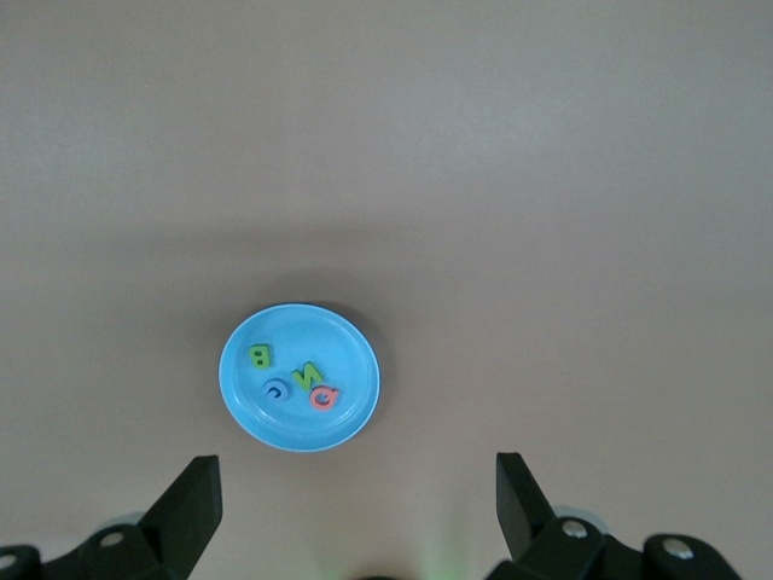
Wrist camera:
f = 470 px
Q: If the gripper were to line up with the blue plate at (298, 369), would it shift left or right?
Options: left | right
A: left
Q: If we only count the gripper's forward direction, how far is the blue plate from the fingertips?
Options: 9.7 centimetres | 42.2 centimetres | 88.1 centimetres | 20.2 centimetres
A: 42.2 centimetres
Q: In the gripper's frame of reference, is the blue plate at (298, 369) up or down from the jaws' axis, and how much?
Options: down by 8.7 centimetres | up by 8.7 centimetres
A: down by 8.7 centimetres
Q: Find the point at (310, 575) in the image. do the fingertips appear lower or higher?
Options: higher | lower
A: higher
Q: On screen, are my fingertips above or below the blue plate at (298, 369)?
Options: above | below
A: below
